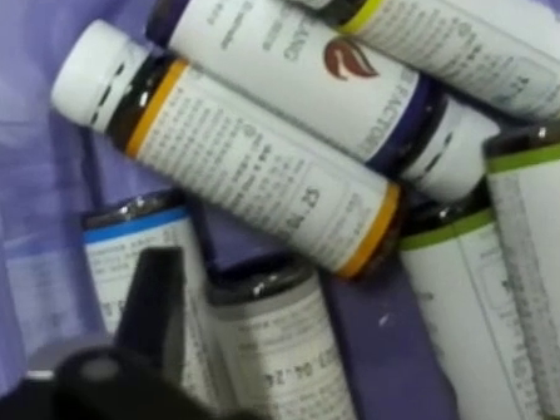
how big is the orange-banded bottle at pixel (249, 162) lengthwise
Measure in m. Roughly is fine. Just the number.
=> 0.08
How wide is the orange-banded bottle at pixel (249, 162) where the fingers would close on it (m)? Roughly is fine. Just the number.
=> 0.02
distance camera the orange-banded bottle at pixel (249, 162)
Measure in m. Roughly is fine. Just the number.
=> 0.19
